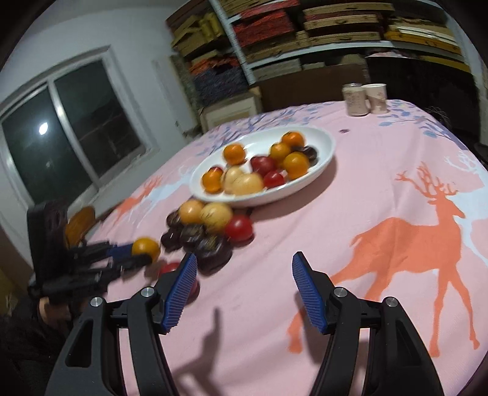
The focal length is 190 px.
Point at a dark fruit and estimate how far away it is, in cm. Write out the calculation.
Pixel: (273, 179)
Edges: (263, 182), (282, 175)
Size in the image = √((282 − 263)² + (182 − 175)²) = 20 px
Actual size ≈ 2.7 cm
Distance = focal length × actual size ÷ size in the image = 190 × 2.7 ÷ 20 = 25.6 cm
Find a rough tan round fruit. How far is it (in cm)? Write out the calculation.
Pixel: (216, 215)
Edges: (206, 228), (224, 203)
Size in the image = √((224 − 206)² + (228 − 203)²) = 31 px
Actual size ≈ 3.7 cm
Distance = focal length × actual size ÷ size in the image = 190 × 3.7 ÷ 31 = 22.7 cm
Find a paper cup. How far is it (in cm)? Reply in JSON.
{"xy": [375, 91], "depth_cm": 33.8}
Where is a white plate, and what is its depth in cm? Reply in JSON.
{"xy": [256, 143], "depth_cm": 40.5}
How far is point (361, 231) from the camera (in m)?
0.16
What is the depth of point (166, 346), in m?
0.13
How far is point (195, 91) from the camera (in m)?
1.61
